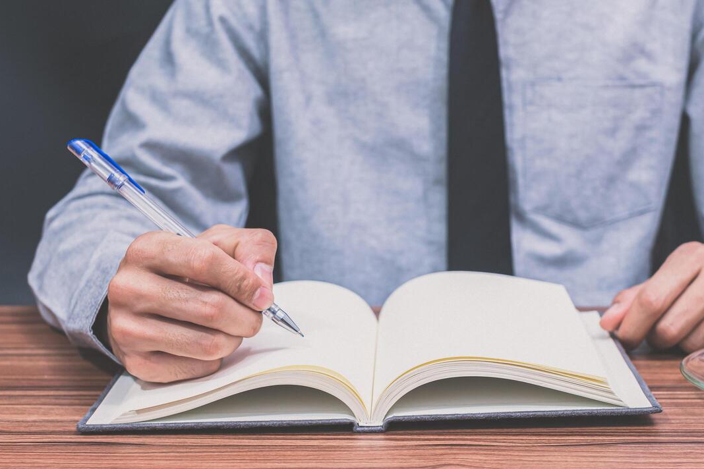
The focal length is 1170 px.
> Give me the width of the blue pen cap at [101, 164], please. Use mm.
roughly 12 mm
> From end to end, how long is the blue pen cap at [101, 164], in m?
It's 0.047 m long.
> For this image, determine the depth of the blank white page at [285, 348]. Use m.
It's 0.584 m away.
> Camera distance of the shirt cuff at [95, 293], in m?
That's 0.628 m.
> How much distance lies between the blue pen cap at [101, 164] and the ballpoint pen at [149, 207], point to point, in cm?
Roughly 3.3 cm.
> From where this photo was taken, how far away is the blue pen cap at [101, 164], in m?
Roughly 0.610 m.
